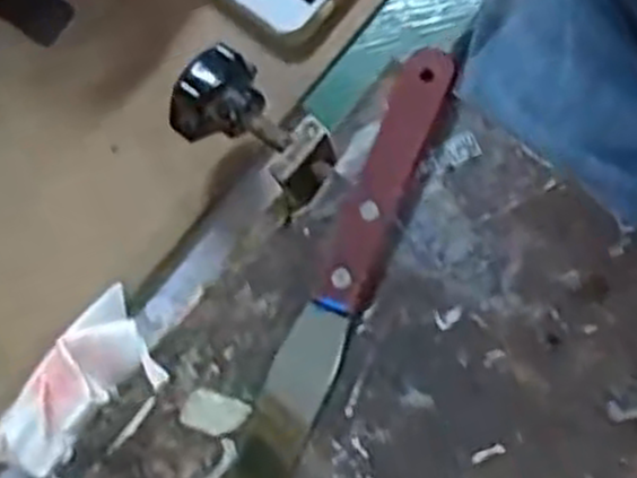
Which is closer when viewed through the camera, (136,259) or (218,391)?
(218,391)

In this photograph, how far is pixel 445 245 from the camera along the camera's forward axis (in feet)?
0.998

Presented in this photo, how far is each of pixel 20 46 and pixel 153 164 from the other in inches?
2.92

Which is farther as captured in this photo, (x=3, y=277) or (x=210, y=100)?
(x=3, y=277)

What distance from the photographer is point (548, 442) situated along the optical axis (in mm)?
289

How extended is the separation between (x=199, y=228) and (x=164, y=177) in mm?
26

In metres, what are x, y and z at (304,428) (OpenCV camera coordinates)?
(-0.004, 0.061, 0.299)

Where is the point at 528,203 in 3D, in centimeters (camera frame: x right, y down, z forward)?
(7.2, -1.2, 30.3)

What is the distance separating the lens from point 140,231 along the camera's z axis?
1.263 feet

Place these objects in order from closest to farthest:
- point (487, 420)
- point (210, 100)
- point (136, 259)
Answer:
point (487, 420) < point (210, 100) < point (136, 259)

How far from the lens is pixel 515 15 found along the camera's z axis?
43.8 centimetres

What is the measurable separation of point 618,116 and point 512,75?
2.14 inches

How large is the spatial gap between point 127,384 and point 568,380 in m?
0.166

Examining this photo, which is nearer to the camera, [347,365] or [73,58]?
[347,365]

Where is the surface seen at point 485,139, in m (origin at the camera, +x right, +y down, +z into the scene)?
(0.058, -0.035, 0.309)

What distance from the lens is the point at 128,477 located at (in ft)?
0.994

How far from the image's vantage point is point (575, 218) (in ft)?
0.987

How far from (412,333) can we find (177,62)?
0.166 m

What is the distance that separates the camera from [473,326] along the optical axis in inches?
11.76

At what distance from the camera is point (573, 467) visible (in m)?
0.288

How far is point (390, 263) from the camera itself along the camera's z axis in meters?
0.305

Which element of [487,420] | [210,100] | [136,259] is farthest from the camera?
[136,259]

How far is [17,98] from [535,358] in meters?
0.240
